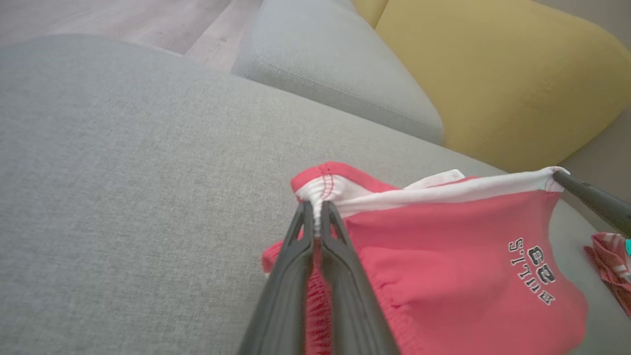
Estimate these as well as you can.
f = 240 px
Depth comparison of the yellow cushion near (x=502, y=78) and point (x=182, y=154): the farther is the yellow cushion near (x=502, y=78).
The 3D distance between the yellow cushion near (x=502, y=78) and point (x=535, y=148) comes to eight inches.
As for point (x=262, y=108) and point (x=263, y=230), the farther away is point (x=262, y=108).
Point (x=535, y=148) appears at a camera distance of twenty-four inches.
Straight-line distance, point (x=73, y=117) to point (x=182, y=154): four inches.
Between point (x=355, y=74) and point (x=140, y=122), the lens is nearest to point (x=140, y=122).
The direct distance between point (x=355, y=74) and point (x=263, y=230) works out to twenty inches.
